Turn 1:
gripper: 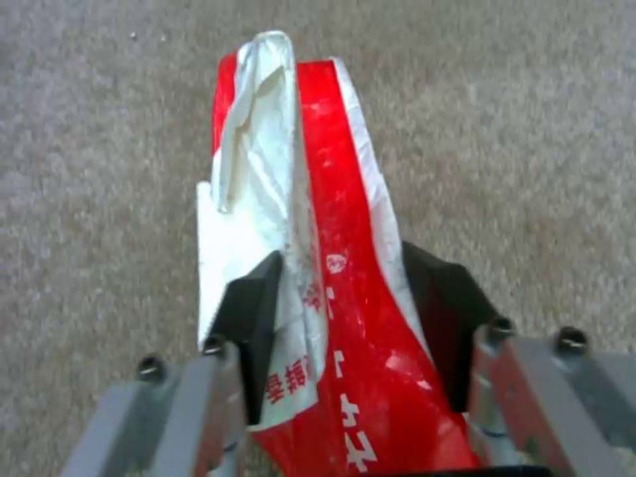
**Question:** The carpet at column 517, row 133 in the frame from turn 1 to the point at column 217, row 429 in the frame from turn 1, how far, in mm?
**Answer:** They're about 178 millimetres apart.

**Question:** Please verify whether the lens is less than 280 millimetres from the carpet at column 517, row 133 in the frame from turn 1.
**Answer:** Yes.

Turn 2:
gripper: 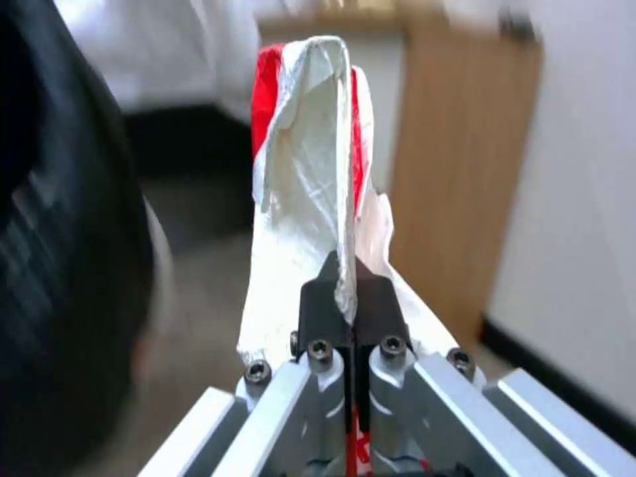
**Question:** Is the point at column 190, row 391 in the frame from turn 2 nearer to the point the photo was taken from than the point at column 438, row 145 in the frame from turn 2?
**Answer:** No.

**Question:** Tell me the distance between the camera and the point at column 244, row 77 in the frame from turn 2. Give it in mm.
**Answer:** It's roughly 629 millimetres from the lens.

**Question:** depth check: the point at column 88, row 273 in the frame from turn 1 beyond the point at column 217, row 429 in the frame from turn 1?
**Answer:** Yes.

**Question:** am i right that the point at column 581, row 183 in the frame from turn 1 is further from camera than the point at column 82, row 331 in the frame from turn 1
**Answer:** Yes.

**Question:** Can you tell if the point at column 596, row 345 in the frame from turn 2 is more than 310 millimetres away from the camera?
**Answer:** Yes.

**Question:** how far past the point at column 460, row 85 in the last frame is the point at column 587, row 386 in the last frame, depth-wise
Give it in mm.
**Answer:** Approximately 126 millimetres.

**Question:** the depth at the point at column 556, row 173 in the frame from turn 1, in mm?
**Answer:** 164 millimetres.

